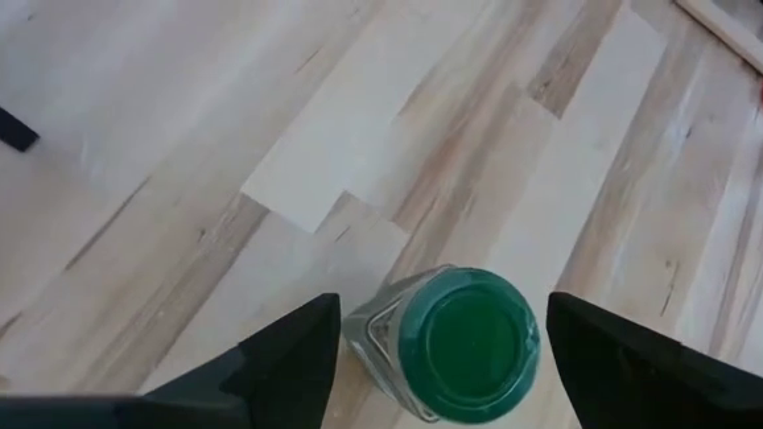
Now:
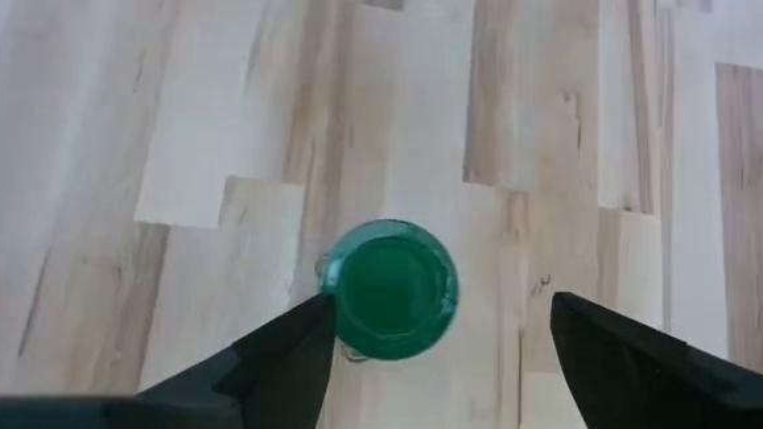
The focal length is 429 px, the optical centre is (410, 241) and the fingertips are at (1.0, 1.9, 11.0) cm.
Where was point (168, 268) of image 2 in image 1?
[248, 250]
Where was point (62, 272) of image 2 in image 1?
[150, 205]
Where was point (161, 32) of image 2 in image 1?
[344, 35]
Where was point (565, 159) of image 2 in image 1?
[646, 318]
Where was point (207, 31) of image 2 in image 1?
[385, 53]
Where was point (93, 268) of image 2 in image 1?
[180, 213]
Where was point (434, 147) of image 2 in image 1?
[541, 248]
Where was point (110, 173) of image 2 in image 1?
[238, 135]
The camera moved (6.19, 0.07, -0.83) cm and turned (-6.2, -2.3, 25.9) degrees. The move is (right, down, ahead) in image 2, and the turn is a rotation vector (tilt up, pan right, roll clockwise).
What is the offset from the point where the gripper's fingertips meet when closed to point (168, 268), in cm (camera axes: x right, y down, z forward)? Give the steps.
Match in image 1: (248, 250)
Lens distortion: small
Without the rotation = (248, 250) rotated by (6.2, 2.3, -25.9) degrees = (277, 270)
Shift in x = 277 - 168 = 109 px
Pixels from centre = 277 - 410 = -133 px
Depth = (focal length * move right - pixels from centre * move ahead) / shift = (429 * 6.19 - (-133) * (-0.83)) / 109 = (2655.51 - 110.39) / 109 = 2545.12 / 109 = 23.3 cm
Right of the camera = (x - centre x) * depth / focal length = (168 - 410) * 23.3 / 429 = -13.1 cm
Down from the camera = (y - centre y) * depth / focal length = (268 - 241) * 23.3 / 429 = 1.5 cm
Offset = (right, down, depth) - fingertips = (-13.1, 1.5, 23.3) - (1.0, 1.9, 11.0) = (-14.1, -0.4, 12.3) cm
Is that point where the fingertips would close? no
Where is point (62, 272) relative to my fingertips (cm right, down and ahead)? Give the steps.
Match in image 1: (150, 205)
Lens distortion: small
Without the rotation = (150, 205) rotated by (6.2, 2.3, -25.9) degrees = (172, 272)
Shift in x = 172 - 62 = 110 px
Pixels from centre = 172 - 410 = -238 px
Depth = (focal length * move right - pixels from centre * move ahead) / shift = (429 * 6.19 - (-238) * (-0.83)) / 110 = (2655.51 - 197.54) / 110 = 2457.97 / 110 = 22.3 cm
Right of the camera: about -18.3 cm
Down from the camera: about 1.7 cm
Offset = (right, down, depth) - fingertips = (-18.3, 1.7, 22.3) - (1.0, 1.9, 11.0) = (-19.3, -0.2, 11.3) cm
Is that point where the fingertips would close? no
